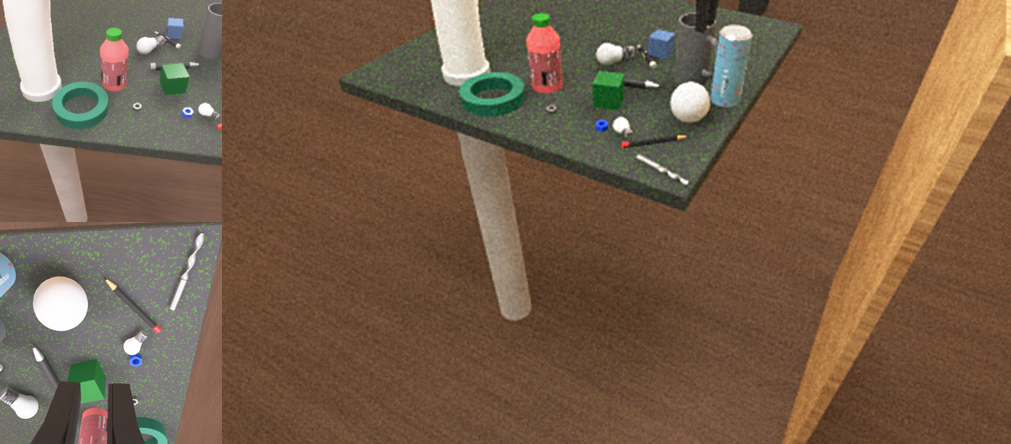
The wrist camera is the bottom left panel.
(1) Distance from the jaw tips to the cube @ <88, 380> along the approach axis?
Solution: 15.5 cm.
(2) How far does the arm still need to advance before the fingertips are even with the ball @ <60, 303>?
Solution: 13.5 cm.
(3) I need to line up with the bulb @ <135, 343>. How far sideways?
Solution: Right by 4.5 cm.
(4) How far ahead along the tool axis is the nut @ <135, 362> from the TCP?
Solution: 19.5 cm.
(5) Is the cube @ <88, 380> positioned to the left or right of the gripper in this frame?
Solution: Left.
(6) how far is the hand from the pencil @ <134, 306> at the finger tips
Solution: 19.6 cm.
